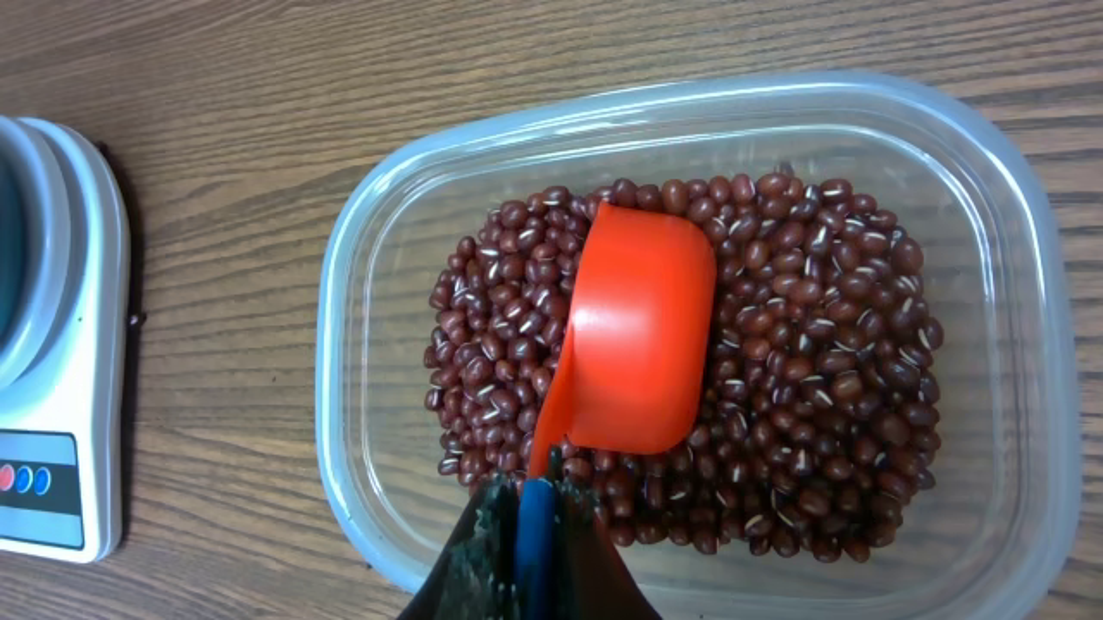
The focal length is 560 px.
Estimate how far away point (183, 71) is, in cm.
28.5
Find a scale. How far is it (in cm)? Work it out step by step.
Pixel: (62, 347)
Edges: (64, 128), (64, 558)
Span in pixels = 558 - 128 = 430 px
True span ≈ 20.9 cm
Distance = focal length × true span / span in pixels = 560 × 20.9 / 430 = 27.2 cm
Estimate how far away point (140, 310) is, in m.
0.280
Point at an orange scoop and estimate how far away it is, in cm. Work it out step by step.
Pixel: (623, 398)
Edges: (609, 448), (671, 215)
Span in pixels = √((671 - 609)² + (448 - 215)²) = 241 px
True span ≈ 5.8 cm
Distance = focal length × true span / span in pixels = 560 × 5.8 / 241 = 13.5 cm
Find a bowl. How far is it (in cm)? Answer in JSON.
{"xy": [867, 128], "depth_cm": 11.0}
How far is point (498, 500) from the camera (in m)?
0.081
